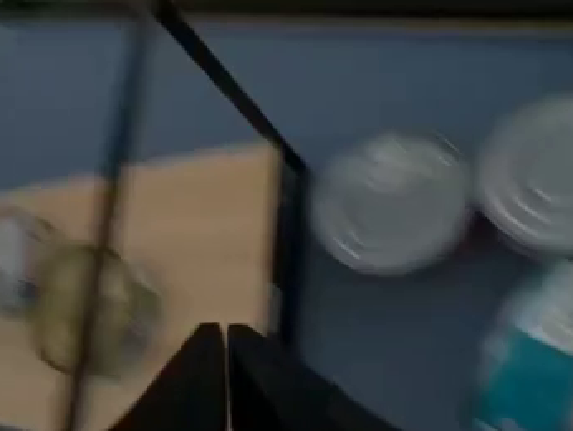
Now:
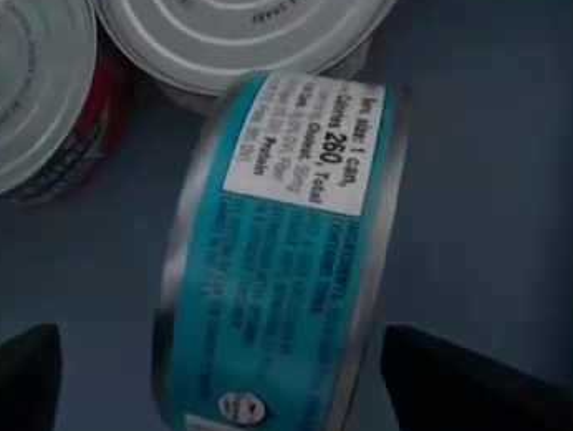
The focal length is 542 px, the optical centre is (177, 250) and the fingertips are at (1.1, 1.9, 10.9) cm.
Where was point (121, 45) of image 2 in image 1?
[483, 209]
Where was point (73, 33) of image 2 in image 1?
[454, 199]
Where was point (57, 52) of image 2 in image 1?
[441, 206]
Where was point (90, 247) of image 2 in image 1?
[426, 313]
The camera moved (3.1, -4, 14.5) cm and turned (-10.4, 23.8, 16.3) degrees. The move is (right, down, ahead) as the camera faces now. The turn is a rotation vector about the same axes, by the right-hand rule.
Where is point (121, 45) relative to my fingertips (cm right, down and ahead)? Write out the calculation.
Match in image 1: (483, 209)
Lens distortion: small
Without the rotation = (483, 209) rotated by (10.4, -23.8, -16.3) degrees = (205, 71)
Disparity in x = 205 - 121 = 84 px
Pixels from centre = 205 - 177 = 28 px
Depth = (focal length * move right - pixels from centre * move ahead) / disparity = (542 * 3.1 - 28 * 14.5) / 84 = (1680.2 - 406) / 84 = 1274.2 / 84 = 15.2 cm
Right of the camera = (x - centre x) * depth / focal length = (121 - 177) * 15.2 / 542 = -1.6 cm
Down from the camera = (y - centre y) * depth / focal length = (45 - 250) * 15.2 / 542 = -5.7 cm
Offset = (right, down, depth) - fingertips = (-1.6, -5.7, 15.2) - (1.1, 1.9, 10.9) = (-2.7, -7.6, 4.3) cm
Is that point where the fingertips would close? no
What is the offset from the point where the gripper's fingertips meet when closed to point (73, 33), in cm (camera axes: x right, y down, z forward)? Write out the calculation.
Match in image 1: (454, 199)
Lens distortion: small
Without the rotation = (454, 199) rotated by (10.4, -23.8, -16.3) degrees = (179, 66)
Disparity in x = 179 - 73 = 106 px
Pixels from centre = 179 - 177 = 2 px
Depth = (focal length * move right - pixels from centre * move ahead) / disparity = (542 * 3.1 - 2 * 14.5) / 106 = (1680.2 - 29) / 106 = 1651.2 / 106 = 15.6 cm
Right of the camera = (x - centre x) * depth / focal length = (73 - 177) * 15.6 / 542 = -3.0 cm
Down from the camera = (y - centre y) * depth / focal length = (33 - 250) * 15.6 / 542 = -6.2 cm
Offset = (right, down, depth) - fingertips = (-3.0, -6.2, 15.6) - (1.1, 1.9, 10.9) = (-4.1, -8.1, 4.7) cm
Is that point where the fingertips would close? no
